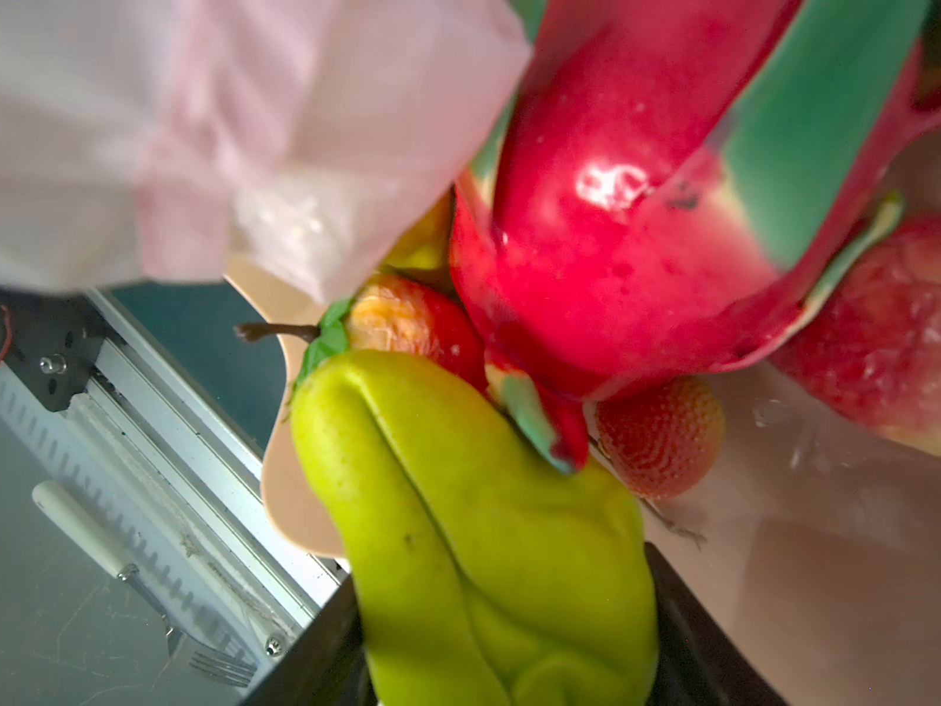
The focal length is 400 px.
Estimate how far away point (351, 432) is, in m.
0.068
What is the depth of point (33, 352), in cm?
23.9
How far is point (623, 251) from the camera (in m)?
0.061
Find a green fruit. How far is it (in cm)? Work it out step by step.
Location: (469, 550)
Edges: (338, 528), (641, 528)
Size in the image = 641 - 338 = 303 px
Actual size ~ 5.4 cm
Distance = focal length * actual size / size in the image = 400 * 5.4 / 303 = 7.1 cm
